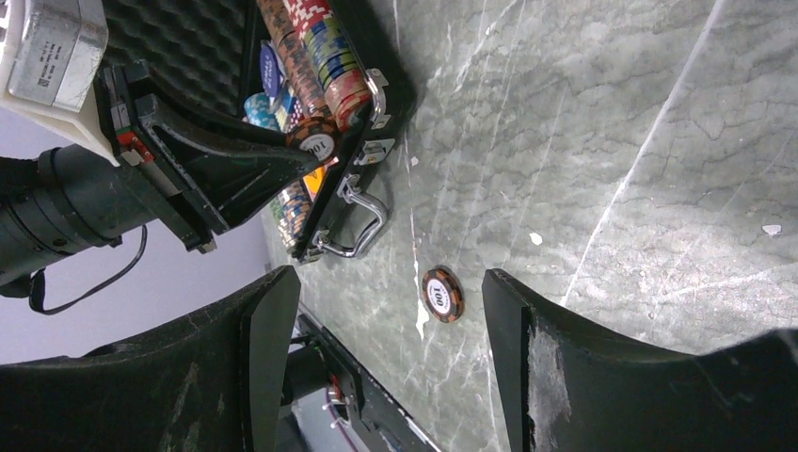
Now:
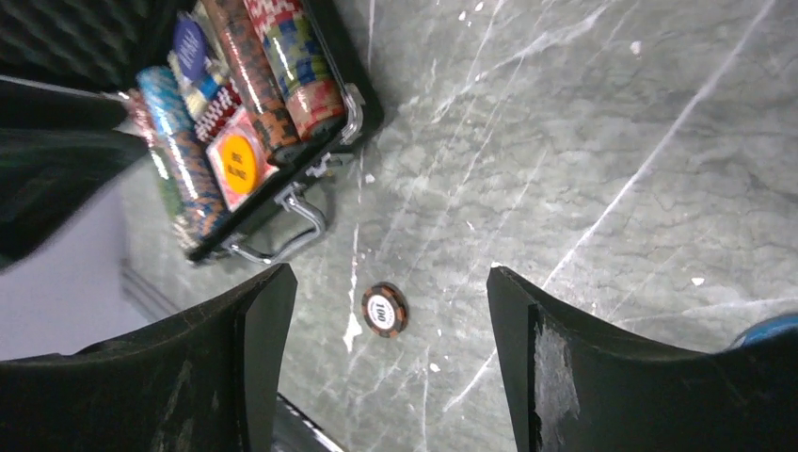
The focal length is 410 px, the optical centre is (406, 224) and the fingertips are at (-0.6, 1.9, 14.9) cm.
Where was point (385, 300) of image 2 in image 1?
[440, 283]
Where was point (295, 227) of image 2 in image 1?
[368, 219]
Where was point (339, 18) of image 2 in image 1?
[369, 8]
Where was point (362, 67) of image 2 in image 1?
[393, 51]
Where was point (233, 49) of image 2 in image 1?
[289, 61]
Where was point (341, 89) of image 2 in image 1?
[363, 76]
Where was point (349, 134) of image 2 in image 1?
[376, 117]
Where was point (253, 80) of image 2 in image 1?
[303, 84]
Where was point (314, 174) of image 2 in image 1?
[360, 163]
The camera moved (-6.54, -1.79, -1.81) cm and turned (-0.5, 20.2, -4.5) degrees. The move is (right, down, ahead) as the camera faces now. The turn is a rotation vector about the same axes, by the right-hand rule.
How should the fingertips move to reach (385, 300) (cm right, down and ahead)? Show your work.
Match in image 1: (440, 283)
Lens distortion: small
With the camera's turn undone = (440, 283) rotated by (0.5, -20.2, 4.5) degrees = (288, 278)
Parallax in x = 288 − 385 = -97 px
Pixels from centre = 288 − 406 = -118 px
Depth = (focal length × move right − pixels from centre × move ahead) / parallax = (410 × (-6.54) − (-118) × (-1.81)) / (-97) = (-2681.4 − 213.58) / (-97) = -2894.98 / (-97) = 29.8 cm
Right of the camera = (x − centre x) × depth / focal length = (385 − 406) × 29.8 / 410 = -1.5 cm
Down from the camera = (y − centre y) × depth / focal length = (300 − 224) × 29.8 / 410 = 5.5 cm
Offset = (right, down, depth) − fingertips = (-1.5, 5.5, 29.8) − (-0.6, 1.9, 14.9) = (-0.9, 3.6, 14.9) cm
If I closed now, would that point be between the fingertips? no
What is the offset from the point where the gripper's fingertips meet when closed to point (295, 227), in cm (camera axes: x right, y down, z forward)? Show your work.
Match in image 1: (368, 219)
Lens distortion: small
With the camera's turn undone = (368, 219) rotated by (0.5, -20.2, 4.5) degrees = (211, 205)
Parallax in x = 211 − 295 = -84 px
Pixels from centre = 211 − 406 = -195 px
Depth = (focal length × move right − pixels from centre × move ahead) / parallax = (410 × (-6.54) − (-195) × (-1.81)) / (-84) = (-2681.4 − 352.95) / (-84) = -3034.35 / (-84) = 36.1 cm
Right of the camera = (x − centre x) × depth / focal length = (295 − 406) × 36.1 / 410 = -9.8 cm
Down from the camera = (y − centre y) × depth / focal length = (227 − 224) × 36.1 / 410 = 0.3 cm
Offset = (right, down, depth) − fingertips = (-9.8, 0.3, 36.1) − (-0.6, 1.9, 14.9) = (-9.2, -1.6, 21.2) cm
If I closed now, would that point be between the fingertips? no
